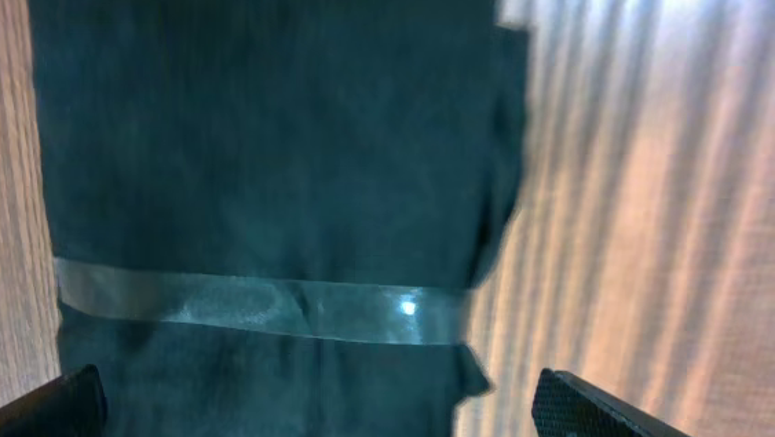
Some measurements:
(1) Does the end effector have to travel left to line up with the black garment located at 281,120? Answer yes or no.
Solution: yes
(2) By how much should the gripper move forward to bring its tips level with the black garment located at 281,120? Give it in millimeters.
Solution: Around 64 millimeters to go.
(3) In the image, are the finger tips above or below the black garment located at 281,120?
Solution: In the image, the finger tips are below the black garment located at 281,120.
